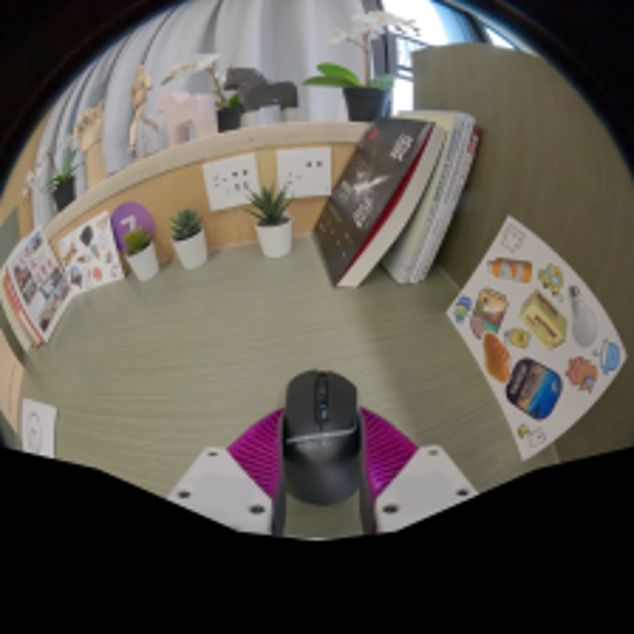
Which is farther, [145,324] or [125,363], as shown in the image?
[145,324]

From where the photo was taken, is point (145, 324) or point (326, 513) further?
point (145, 324)

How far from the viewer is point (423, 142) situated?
190 millimetres

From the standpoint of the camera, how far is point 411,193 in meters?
0.231

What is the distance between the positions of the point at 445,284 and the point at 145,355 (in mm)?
408

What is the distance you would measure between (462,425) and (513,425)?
6.2 cm

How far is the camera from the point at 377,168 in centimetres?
26.3

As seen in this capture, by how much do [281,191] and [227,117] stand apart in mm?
305

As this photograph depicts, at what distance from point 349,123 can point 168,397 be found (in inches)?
17.79

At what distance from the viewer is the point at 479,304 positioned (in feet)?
0.749

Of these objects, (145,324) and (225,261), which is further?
(225,261)

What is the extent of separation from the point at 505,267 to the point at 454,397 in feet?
0.469

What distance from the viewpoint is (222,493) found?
0.219ft

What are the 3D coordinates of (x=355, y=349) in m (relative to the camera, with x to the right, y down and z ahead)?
(0.038, 0.033, 0.246)

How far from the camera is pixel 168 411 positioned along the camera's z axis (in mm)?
194

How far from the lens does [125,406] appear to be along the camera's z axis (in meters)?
0.191

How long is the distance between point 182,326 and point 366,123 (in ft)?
1.376

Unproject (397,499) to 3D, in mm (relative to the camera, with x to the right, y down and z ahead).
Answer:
(28, 64, 65)

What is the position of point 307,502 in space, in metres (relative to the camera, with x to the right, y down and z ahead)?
(-0.007, 0.125, 0.131)

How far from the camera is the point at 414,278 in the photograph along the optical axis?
31.4 cm

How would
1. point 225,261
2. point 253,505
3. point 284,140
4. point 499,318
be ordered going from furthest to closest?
1. point 225,261
2. point 284,140
3. point 499,318
4. point 253,505

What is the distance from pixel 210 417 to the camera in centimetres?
19.3

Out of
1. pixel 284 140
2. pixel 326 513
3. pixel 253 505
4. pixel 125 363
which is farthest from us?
pixel 284 140
